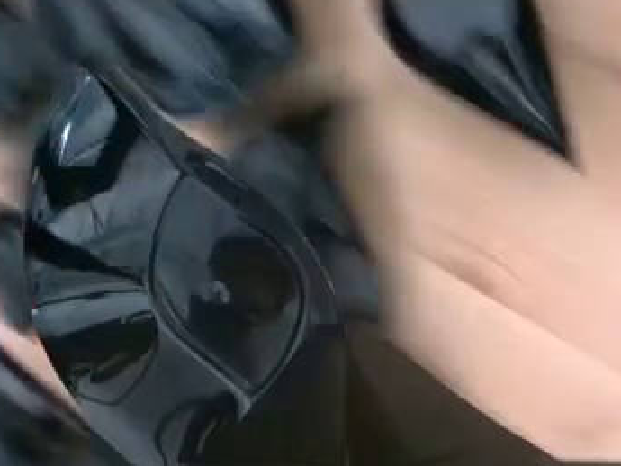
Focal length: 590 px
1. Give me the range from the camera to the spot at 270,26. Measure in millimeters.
217
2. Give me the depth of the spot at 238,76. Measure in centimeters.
22.8
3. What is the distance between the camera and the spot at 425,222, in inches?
9.3
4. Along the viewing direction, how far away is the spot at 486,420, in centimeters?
7.0
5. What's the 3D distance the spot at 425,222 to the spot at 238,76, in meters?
0.093
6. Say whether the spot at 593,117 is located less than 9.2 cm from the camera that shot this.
No
